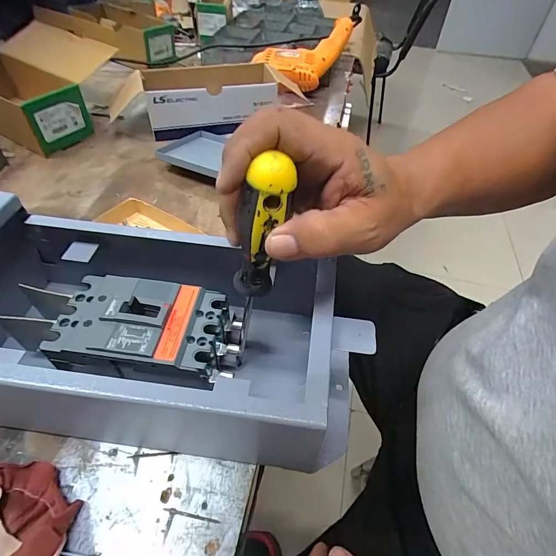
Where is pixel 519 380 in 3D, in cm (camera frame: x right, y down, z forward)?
(17.0, 7.2, 24.9)

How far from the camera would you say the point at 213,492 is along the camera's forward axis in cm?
27.0

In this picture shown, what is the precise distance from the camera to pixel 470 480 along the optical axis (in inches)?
9.82

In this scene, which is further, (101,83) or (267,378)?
(101,83)

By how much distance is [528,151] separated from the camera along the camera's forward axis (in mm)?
302

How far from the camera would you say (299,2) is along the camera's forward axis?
1188 mm

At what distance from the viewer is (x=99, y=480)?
273 millimetres

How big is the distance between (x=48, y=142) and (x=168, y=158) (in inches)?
7.87

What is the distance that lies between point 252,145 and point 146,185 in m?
0.387

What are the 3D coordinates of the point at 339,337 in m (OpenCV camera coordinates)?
(0.045, 0.044, 0.260)

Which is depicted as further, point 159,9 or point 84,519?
point 159,9

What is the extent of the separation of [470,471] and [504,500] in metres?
0.025

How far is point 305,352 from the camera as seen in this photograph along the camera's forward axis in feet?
1.146

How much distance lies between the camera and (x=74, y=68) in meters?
0.645

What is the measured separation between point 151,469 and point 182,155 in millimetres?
455

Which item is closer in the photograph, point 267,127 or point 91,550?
point 267,127

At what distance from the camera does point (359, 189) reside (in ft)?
0.682

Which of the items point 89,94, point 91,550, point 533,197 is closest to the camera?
point 91,550

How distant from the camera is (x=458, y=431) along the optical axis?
0.892 feet

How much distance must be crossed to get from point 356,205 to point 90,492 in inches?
11.18

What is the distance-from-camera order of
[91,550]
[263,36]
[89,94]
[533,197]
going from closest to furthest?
1. [91,550]
2. [533,197]
3. [89,94]
4. [263,36]

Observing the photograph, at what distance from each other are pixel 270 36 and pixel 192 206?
2.101 feet

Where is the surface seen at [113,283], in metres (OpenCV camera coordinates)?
(-0.140, 0.005, 0.303)
